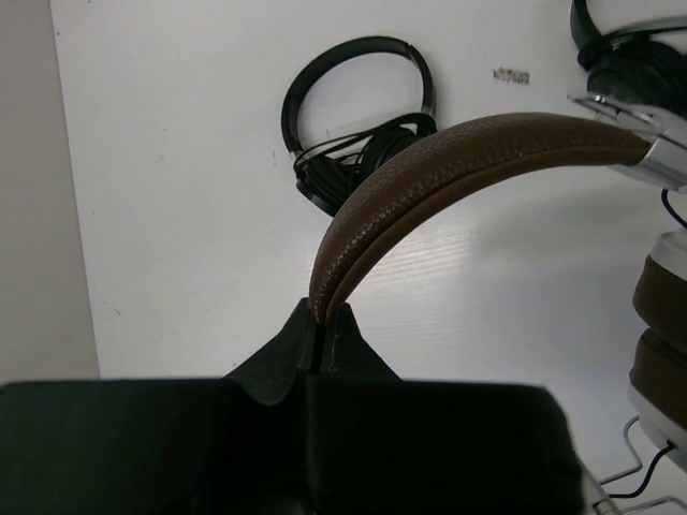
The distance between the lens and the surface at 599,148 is 10 cm.
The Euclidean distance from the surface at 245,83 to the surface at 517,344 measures 38 cm.
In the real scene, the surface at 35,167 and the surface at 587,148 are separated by 61 cm, point to point.
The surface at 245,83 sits 46 cm from the camera.
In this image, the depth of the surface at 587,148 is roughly 10 cm.
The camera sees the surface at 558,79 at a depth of 35 cm.
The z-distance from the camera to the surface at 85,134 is 54 cm.
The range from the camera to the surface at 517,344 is 36 cm.
